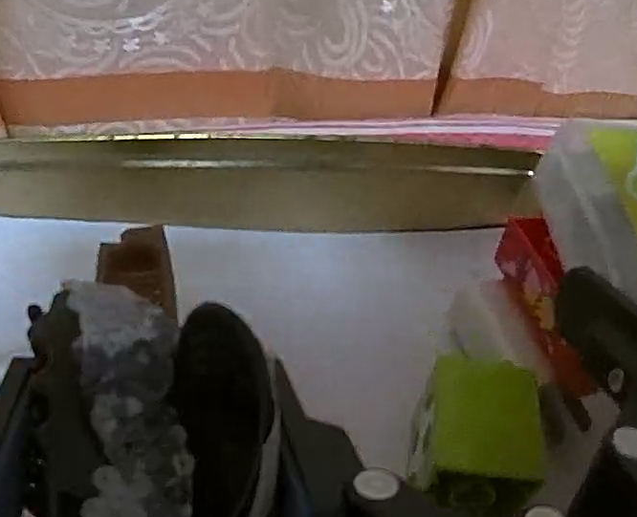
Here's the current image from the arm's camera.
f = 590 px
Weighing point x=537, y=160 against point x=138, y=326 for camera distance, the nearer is point x=138, y=326.
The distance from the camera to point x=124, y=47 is 28.0 cm.
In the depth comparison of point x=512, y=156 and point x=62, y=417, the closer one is point x=62, y=417.
